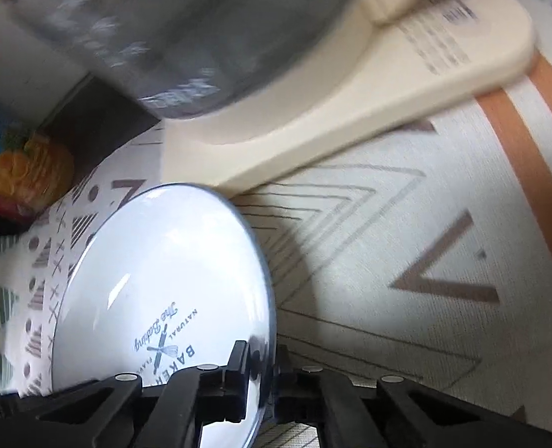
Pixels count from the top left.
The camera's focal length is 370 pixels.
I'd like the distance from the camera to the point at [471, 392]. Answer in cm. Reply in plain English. The camera is separated from the point at [471, 392] by 11.1cm.
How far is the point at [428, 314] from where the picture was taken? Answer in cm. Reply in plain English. Measured from the camera, the point at [428, 314] is 13.0cm away.
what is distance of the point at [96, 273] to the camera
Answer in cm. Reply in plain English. From the lens, the point at [96, 273] is about 19.8cm away.
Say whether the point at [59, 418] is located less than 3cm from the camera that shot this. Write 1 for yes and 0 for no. 0
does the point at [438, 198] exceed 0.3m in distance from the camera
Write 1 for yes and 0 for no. 0
